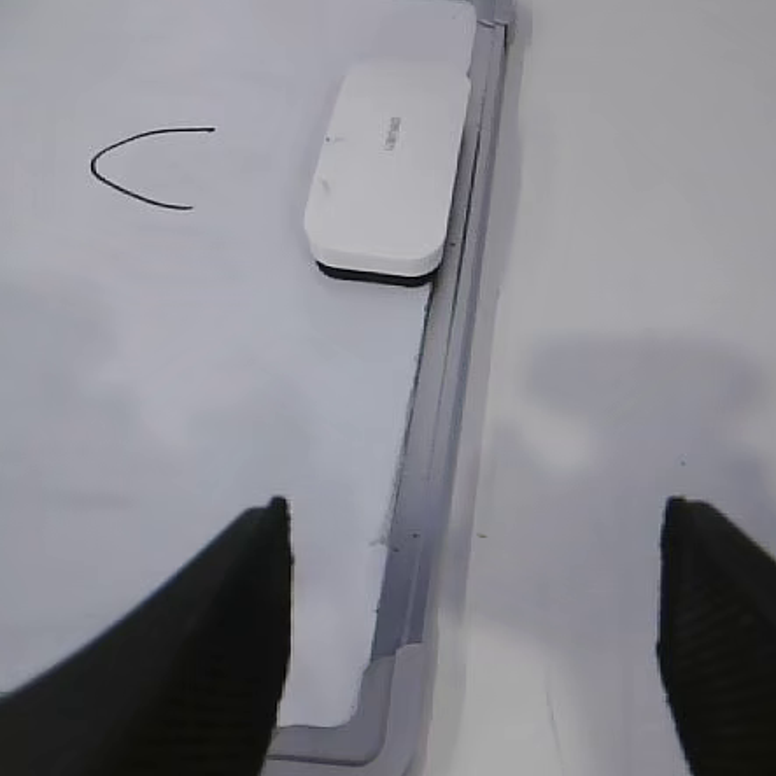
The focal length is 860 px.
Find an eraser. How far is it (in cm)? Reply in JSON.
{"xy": [384, 165], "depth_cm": 38.0}
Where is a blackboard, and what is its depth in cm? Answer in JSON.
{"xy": [424, 515], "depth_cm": 32.2}
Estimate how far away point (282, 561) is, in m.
0.112
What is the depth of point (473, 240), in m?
0.403
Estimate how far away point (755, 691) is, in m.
0.087
